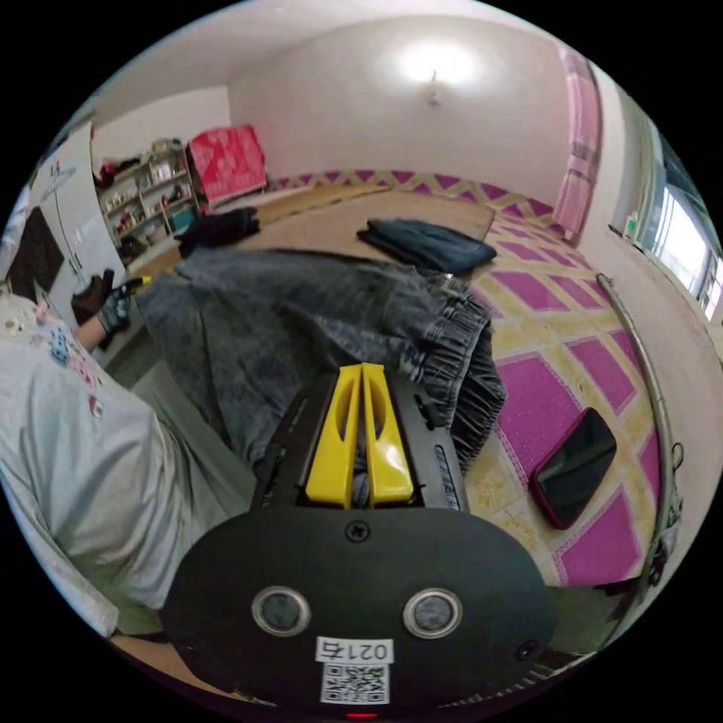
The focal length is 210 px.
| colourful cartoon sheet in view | No |
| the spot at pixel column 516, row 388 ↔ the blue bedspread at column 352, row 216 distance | Not in view |
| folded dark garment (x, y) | column 425, row 242 |
